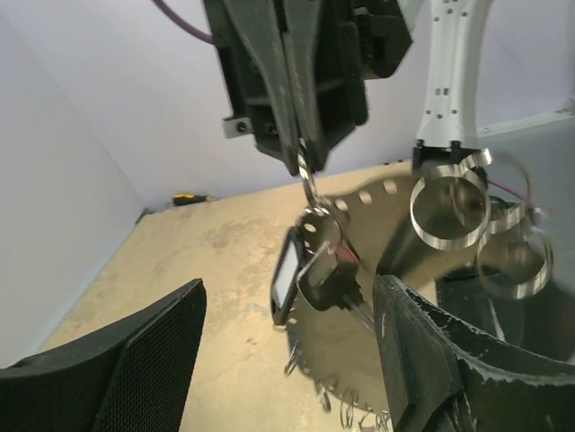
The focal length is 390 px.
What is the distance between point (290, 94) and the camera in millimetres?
139

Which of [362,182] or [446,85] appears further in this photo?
[362,182]

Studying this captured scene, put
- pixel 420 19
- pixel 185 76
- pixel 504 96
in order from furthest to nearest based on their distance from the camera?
1. pixel 185 76
2. pixel 504 96
3. pixel 420 19

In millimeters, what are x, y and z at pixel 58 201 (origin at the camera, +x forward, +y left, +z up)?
(857, 488, 32)

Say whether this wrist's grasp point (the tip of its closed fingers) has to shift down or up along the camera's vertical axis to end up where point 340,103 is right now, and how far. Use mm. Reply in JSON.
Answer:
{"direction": "up", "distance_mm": 82}

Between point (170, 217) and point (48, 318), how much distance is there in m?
0.325

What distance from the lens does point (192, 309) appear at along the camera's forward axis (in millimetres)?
130

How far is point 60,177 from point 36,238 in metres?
0.146

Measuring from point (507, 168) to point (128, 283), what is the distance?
0.744m

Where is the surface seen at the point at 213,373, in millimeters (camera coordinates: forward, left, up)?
(532, 101, -214)

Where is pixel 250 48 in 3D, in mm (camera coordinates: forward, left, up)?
(153, 14, 66)

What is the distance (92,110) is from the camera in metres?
0.931

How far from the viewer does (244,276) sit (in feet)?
2.211

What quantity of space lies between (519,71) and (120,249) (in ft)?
3.010

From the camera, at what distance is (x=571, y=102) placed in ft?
2.193

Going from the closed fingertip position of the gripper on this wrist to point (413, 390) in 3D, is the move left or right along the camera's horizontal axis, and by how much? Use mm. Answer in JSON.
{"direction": "right", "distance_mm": 31}

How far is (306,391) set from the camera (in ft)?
1.493

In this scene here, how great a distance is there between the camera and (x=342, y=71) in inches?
7.42

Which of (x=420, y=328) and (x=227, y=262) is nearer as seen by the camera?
(x=420, y=328)

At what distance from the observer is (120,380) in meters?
0.083

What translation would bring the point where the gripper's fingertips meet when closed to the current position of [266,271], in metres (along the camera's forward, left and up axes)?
(0.511, 0.038, -0.068)

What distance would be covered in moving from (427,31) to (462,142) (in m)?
0.328

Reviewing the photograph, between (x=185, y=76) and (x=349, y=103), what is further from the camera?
(x=185, y=76)

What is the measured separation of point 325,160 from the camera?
0.441 ft

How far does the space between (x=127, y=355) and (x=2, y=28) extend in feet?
3.234

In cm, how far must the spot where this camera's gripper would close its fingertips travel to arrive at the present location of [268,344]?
41.6

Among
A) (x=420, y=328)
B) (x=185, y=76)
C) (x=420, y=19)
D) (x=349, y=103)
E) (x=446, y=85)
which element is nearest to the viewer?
(x=420, y=328)
